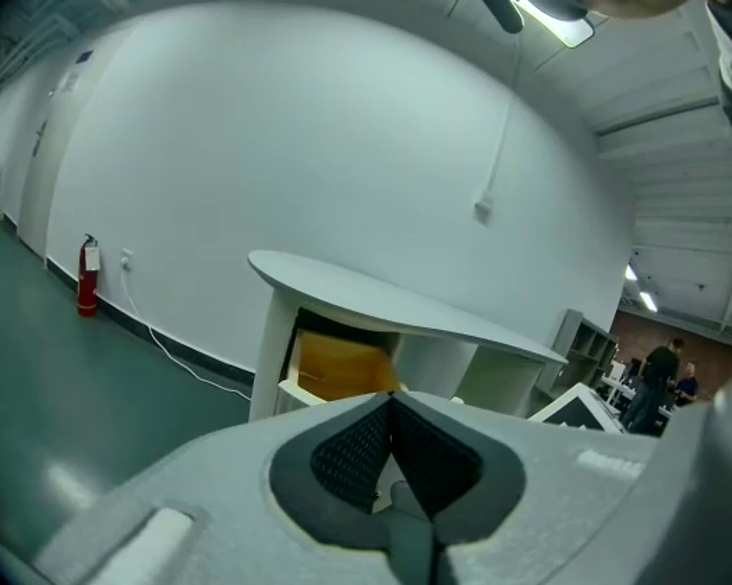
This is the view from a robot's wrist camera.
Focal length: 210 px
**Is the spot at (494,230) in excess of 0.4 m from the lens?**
Yep

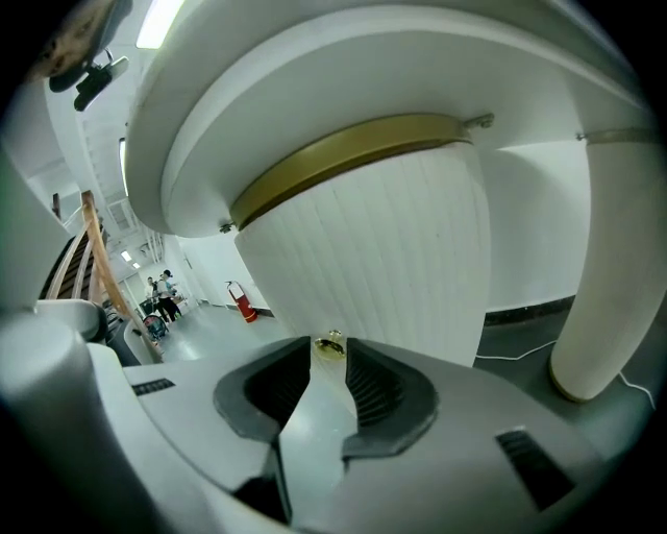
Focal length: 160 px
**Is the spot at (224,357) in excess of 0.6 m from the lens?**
Yep

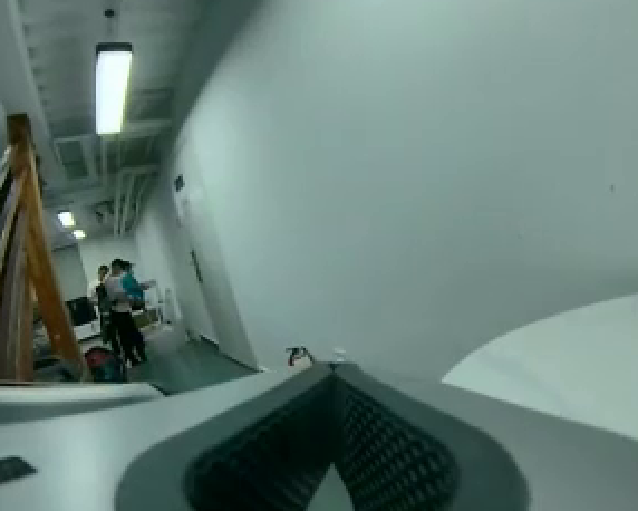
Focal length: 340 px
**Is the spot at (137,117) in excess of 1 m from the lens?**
Yep

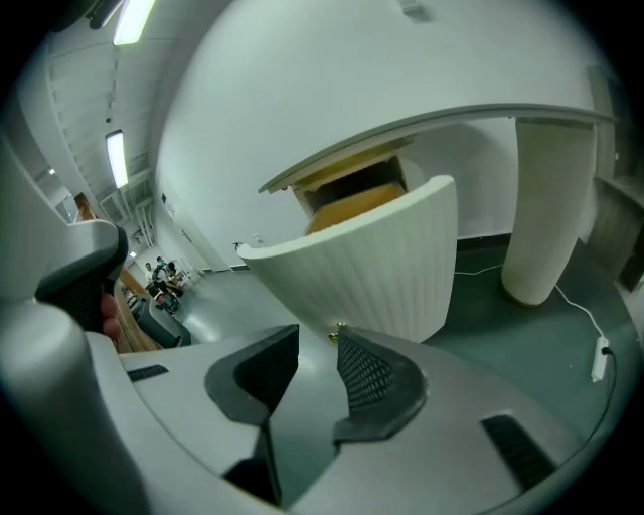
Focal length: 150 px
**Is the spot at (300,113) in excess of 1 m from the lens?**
Nope

